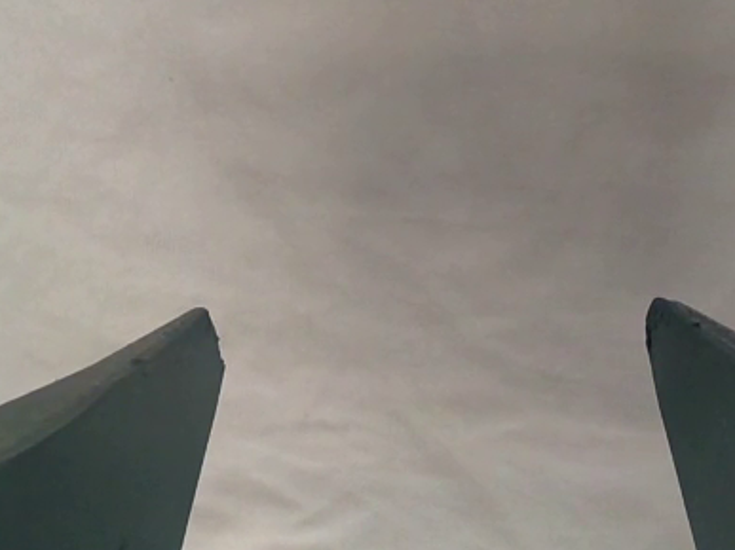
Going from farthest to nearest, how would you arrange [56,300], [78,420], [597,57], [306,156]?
[56,300]
[306,156]
[597,57]
[78,420]

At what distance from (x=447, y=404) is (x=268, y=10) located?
122 mm

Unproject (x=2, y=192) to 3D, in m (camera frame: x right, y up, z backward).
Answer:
(-0.116, 0.027, -0.246)

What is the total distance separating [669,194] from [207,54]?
0.13 metres

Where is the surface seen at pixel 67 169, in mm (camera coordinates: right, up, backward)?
(-92, 33, -235)

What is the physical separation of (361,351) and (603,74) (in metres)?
0.10

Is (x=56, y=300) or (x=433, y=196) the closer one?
(x=433, y=196)

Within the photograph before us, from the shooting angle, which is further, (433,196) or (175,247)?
(175,247)

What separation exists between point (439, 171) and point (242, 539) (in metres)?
0.15

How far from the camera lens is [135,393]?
0.11 m

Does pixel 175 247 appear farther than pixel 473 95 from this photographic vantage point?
Yes

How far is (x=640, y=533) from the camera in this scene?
0.21 m

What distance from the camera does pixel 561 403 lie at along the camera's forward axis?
0.684 feet

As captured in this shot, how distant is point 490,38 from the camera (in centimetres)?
18.0

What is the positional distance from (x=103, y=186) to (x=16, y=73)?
43 millimetres

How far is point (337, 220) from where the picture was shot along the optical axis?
21.1 cm

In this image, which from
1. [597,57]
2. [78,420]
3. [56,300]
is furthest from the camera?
[56,300]

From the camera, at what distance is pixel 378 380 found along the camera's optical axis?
22.5cm

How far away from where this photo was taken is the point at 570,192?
0.19 metres

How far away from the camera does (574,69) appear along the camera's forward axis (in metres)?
0.18

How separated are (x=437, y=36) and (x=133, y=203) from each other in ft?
0.35

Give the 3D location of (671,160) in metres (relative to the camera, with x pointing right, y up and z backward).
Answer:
(0.075, 0.028, -0.175)

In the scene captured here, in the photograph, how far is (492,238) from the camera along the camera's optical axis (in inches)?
7.79
